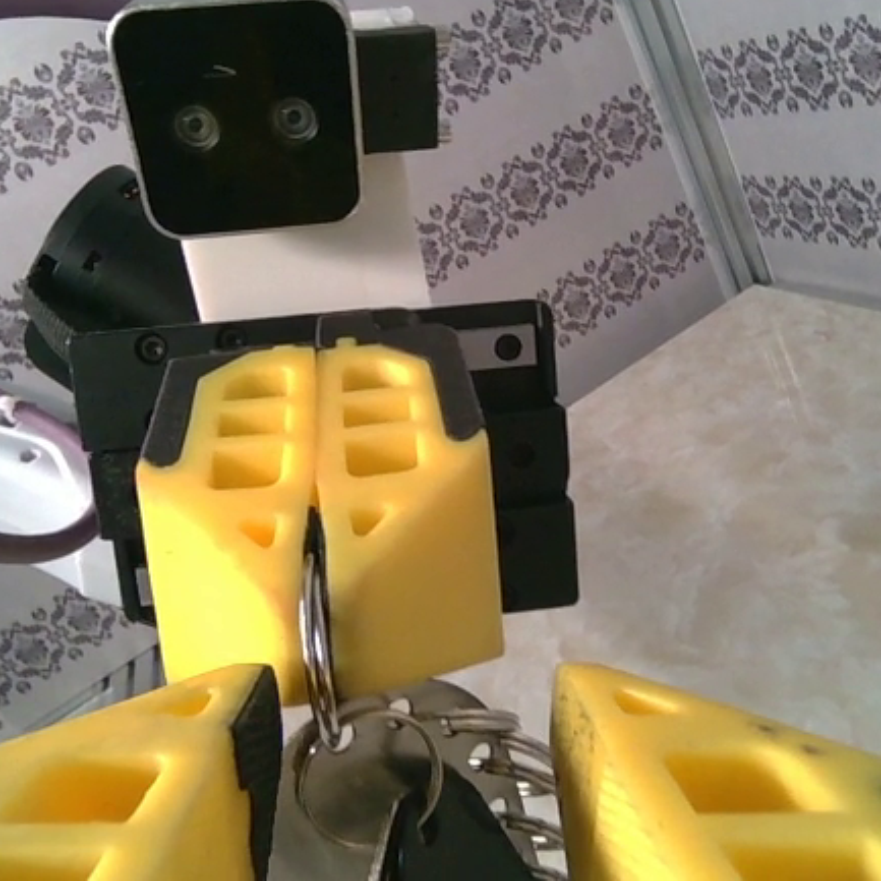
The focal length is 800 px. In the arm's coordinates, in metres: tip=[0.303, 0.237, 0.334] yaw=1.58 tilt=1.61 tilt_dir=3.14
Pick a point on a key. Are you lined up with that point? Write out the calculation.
Key: pixel (440, 841)
Going straight down, the gripper lands at: (414, 703)
Gap right in the picture: about -0.007 m (measured parallel to the ground, though from here the point appears right of the landing spot)
Gap up in the picture: about -0.001 m
Picture right, in the arm's axes = (cos(yaw), sin(yaw)) = (cos(1.58), sin(1.58)) = (-0.009, 1.000)
Picture up, in the arm's axes = (-sin(yaw), cos(yaw)) = (-1.000, -0.009)
Move = gap right * picture right + gap up * picture up = -0.007 * (-0.009, 1.000) + (-0.001) * (-1.000, -0.009) = (0.001, -0.007) m
Goal = tip + move = (0.303, 0.237) + (0.001, -0.007) = (0.304, 0.230) m
Distance to move = sqrt(0.001^2 + (-0.007)^2) = 0.007 m
Lined up (within 0.02 m)? 0.007 < 0.02, so yes
